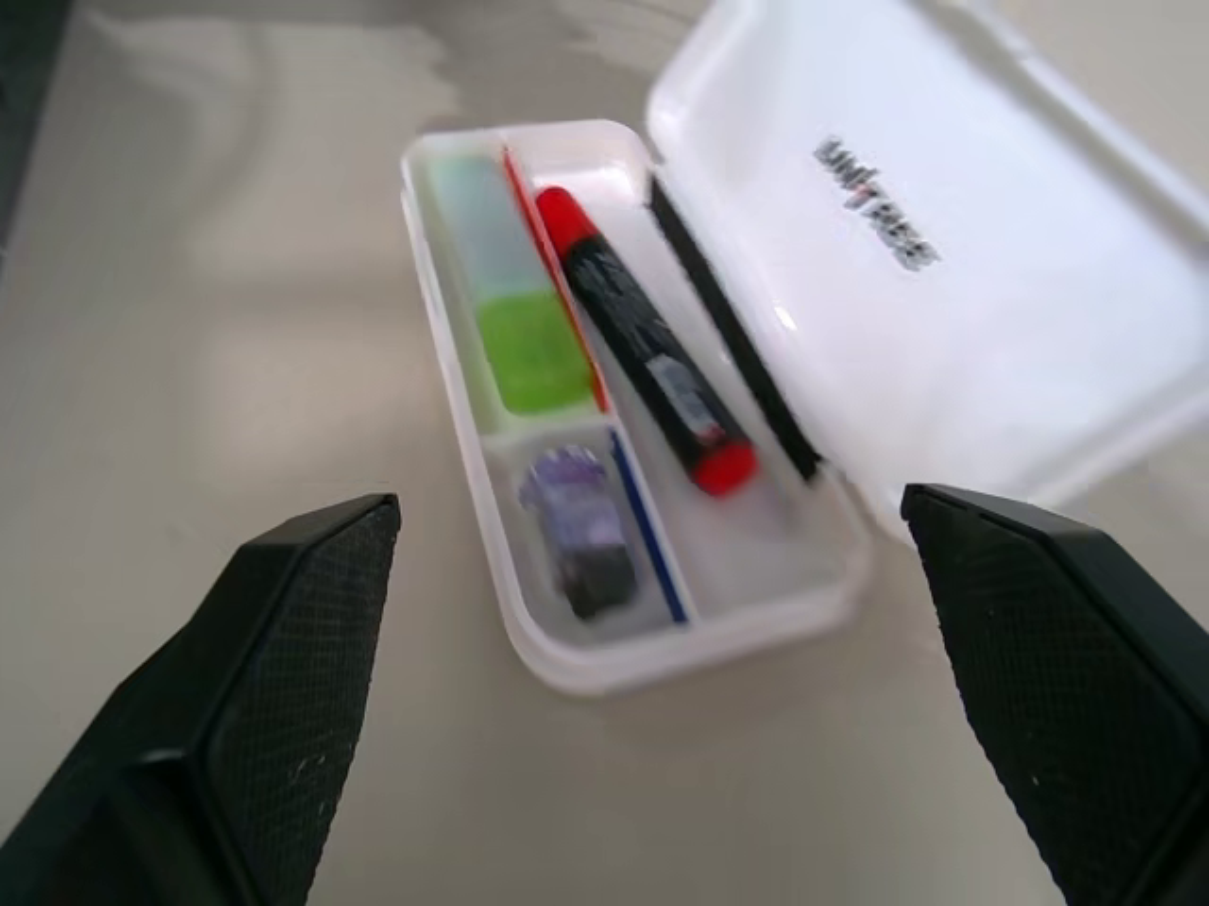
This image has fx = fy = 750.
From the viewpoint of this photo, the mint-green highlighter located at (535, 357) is twenty-two centimetres away.
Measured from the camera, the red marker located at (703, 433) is twenty centimetres away.
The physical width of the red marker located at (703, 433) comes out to two centimetres.
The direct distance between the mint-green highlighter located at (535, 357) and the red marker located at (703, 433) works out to six centimetres.
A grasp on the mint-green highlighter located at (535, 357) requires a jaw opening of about three centimetres.
